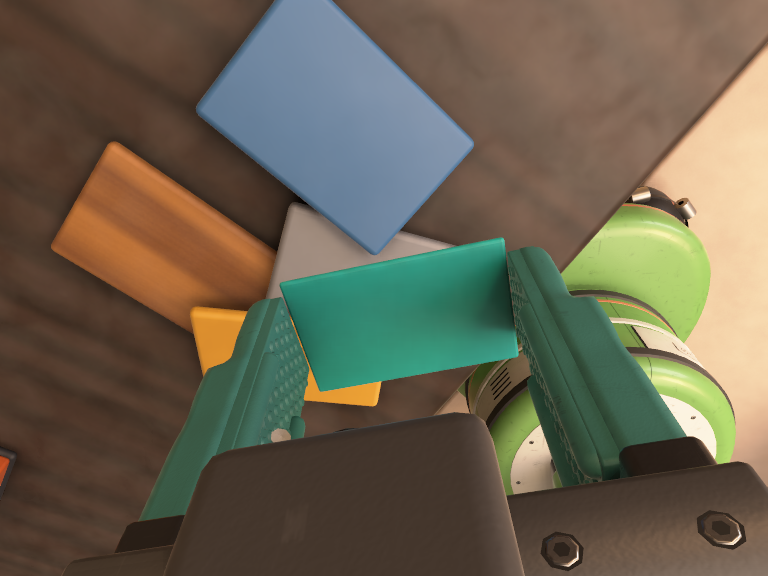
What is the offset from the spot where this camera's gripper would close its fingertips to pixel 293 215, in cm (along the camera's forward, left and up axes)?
(15.8, 5.9, 5.1)

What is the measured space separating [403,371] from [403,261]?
39mm

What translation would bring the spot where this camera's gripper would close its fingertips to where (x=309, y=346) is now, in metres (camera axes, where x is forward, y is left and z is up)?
(0.005, 0.028, -0.010)

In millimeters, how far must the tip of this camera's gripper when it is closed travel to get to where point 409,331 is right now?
7

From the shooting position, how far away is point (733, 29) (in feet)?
0.925

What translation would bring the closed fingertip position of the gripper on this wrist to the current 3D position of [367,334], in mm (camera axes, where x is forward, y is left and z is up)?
(3, 10, -7)

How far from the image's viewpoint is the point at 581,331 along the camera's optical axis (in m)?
0.109

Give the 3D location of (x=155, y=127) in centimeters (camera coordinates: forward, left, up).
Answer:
(30.9, 13.3, 9.3)

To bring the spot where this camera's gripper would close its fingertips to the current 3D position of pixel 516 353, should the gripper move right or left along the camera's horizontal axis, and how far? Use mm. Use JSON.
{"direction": "right", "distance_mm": 36}

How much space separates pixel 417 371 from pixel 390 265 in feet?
0.128

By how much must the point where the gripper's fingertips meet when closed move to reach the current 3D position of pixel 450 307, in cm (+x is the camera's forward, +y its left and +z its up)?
(-0.2, -1.4, 0.2)

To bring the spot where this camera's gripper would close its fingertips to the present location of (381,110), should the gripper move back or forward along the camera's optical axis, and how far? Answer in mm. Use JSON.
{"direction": "forward", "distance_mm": 132}

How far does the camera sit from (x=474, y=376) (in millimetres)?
951

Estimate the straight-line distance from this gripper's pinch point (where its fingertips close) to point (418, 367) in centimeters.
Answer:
2.1

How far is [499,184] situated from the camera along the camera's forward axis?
32.5 centimetres

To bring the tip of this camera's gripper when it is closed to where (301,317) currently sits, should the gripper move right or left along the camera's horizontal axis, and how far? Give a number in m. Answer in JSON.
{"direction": "left", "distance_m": 0.030}

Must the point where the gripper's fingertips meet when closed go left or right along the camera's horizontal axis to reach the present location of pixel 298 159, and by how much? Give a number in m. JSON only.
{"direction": "left", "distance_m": 0.053}

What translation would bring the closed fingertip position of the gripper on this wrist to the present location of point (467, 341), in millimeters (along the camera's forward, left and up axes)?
(4, -20, -9)

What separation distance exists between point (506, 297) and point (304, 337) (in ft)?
0.202

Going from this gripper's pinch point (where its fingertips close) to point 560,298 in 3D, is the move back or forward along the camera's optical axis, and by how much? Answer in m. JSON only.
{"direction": "back", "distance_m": 0.037}
